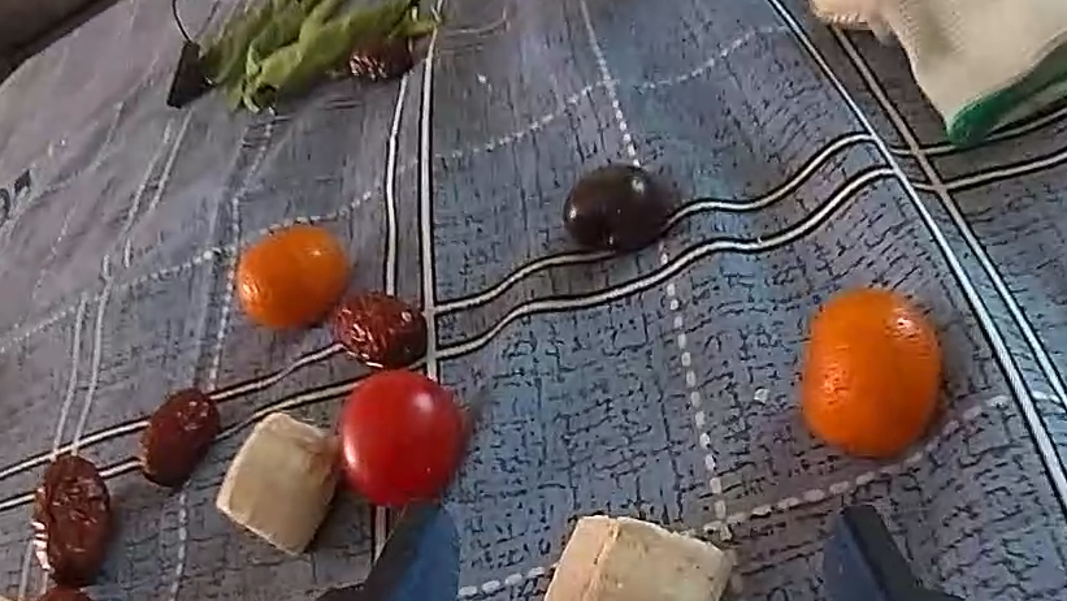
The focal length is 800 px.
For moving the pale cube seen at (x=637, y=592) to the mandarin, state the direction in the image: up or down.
Up
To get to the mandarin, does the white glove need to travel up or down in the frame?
Down
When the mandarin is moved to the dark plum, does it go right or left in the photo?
Left
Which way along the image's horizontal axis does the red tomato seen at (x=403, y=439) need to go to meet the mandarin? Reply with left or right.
Right
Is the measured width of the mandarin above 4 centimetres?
Nope
